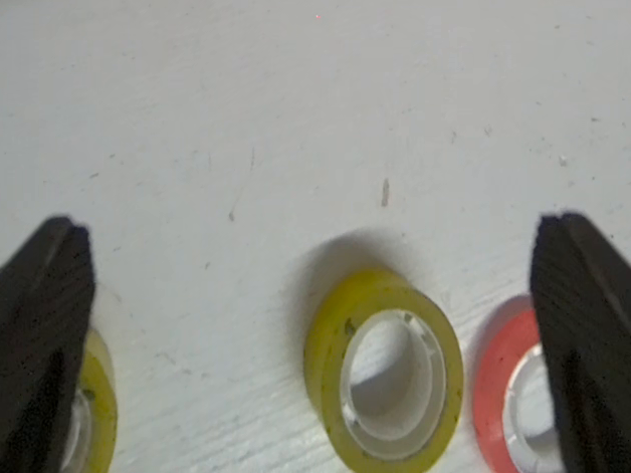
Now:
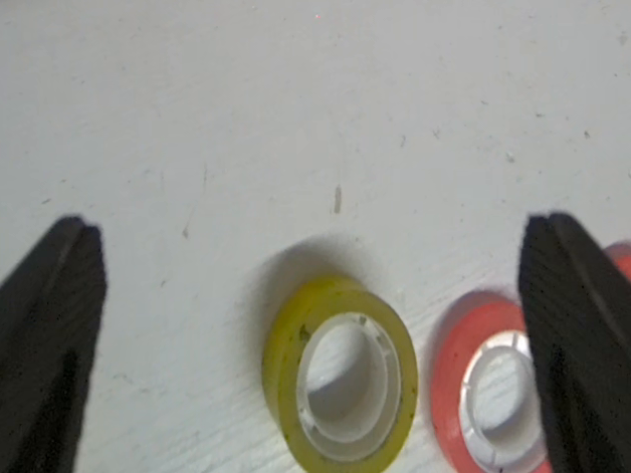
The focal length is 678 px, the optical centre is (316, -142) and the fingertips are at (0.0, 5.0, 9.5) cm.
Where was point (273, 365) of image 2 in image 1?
[317, 356]
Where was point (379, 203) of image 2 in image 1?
[427, 199]
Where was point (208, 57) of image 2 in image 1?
[259, 41]
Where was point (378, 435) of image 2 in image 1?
[421, 435]
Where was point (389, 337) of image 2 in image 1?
[434, 336]
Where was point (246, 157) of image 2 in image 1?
[294, 144]
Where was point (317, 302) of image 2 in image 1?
[363, 296]
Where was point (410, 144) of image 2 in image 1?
[460, 140]
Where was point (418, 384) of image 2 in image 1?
[462, 385]
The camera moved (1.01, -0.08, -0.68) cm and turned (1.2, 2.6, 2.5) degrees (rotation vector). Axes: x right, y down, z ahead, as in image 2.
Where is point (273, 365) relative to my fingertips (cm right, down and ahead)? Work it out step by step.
In image 1: (317, 356)
Lens distortion: small
With the camera's turn undone = (317, 356) rotated by (-1.2, -2.6, -2.5) degrees = (308, 378)
Parallax in x = 308 - 273 = 35 px
Pixels from centre = 308 - 316 = -8 px
Depth = (focal length * move right - pixels from centre * move ahead) / parallax = (678 * 1.01 - (-8) * (-0.68)) / 35 = (684.78 - 5.44) / 35 = 679.34 / 35 = 19.4 cm
Right of the camera: about -1.2 cm
Down from the camera: about 13.6 cm
From the fingertips = (right, down, depth) - fingertips = (-1.2, 13.6, 19.4) - (0.0, 5.0, 9.5) = (-1.2, 8.6, 9.9) cm
Between the fingers? no
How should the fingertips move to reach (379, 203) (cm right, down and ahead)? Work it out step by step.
In image 1: (427, 199)
Lens distortion: small
With the camera's turn undone = (427, 199) rotated by (-1.2, -2.6, -2.5) degrees = (412, 210)
Parallax in x = 412 - 379 = 33 px
Pixels from centre = 412 - 316 = 96 px
Depth = (focal length * move right - pixels from centre * move ahead) / parallax = (678 * 1.01 - 96 * (-0.68)) / 33 = (684.78 - (-65.28)) / 33 = 750.06 / 33 = 22.7 cm
Right of the camera: about 2.1 cm
Down from the camera: about 10.8 cm
From the fingertips = (right, down, depth) - fingertips = (2.1, 10.8, 22.7) - (0.0, 5.0, 9.5) = (2.1, 5.8, 13.2) cm
Between the fingers? no
